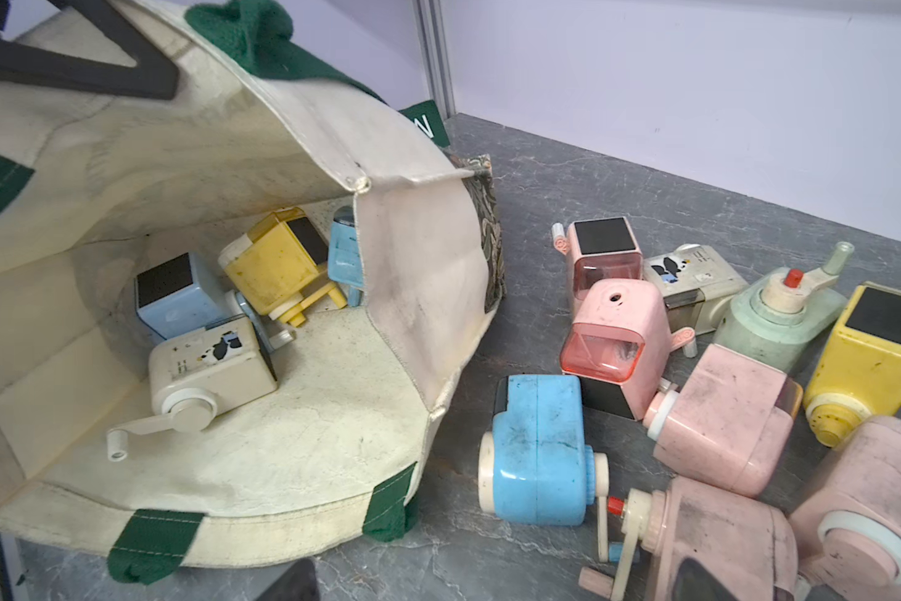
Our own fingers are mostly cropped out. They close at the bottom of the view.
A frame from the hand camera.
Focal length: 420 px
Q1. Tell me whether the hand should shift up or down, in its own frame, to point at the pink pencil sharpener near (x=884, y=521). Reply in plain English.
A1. The gripper should go down.

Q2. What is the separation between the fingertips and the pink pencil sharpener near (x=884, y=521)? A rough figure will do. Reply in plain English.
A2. About 202 mm straight-line.

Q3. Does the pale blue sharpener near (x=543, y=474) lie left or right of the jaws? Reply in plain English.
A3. Right.

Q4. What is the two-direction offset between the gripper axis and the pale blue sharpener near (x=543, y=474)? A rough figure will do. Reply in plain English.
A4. You'd move 30 mm right and 80 mm down.

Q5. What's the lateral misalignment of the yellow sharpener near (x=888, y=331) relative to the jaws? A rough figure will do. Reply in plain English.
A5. Probably 232 mm right.

